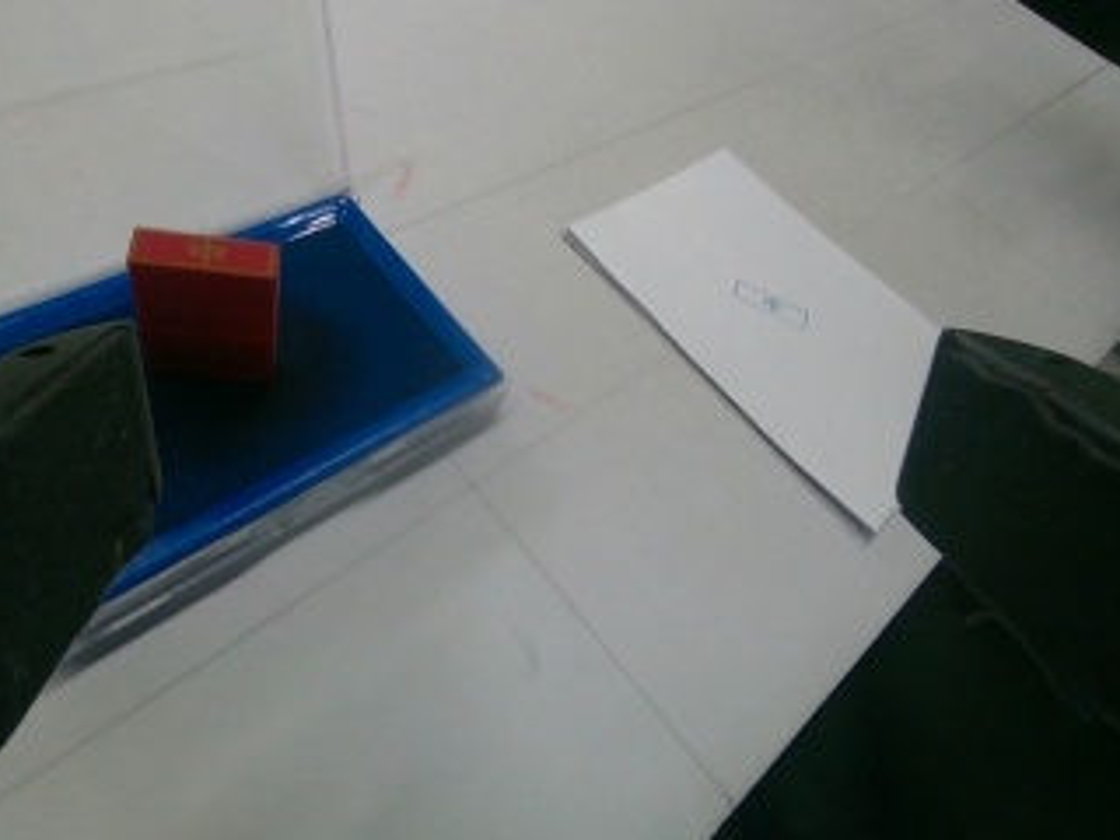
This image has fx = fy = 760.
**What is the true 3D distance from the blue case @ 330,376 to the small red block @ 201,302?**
~4.2 centimeters

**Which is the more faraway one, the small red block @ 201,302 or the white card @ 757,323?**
The white card

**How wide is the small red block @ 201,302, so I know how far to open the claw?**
~3.3 centimeters

